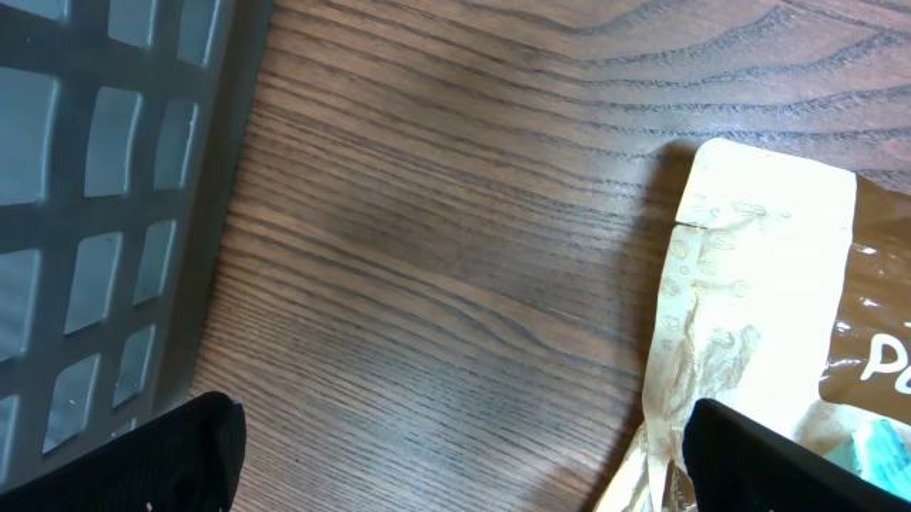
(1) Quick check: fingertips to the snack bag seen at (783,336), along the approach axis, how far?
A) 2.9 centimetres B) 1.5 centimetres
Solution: A) 2.9 centimetres
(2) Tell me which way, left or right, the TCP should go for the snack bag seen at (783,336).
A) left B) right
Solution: B) right
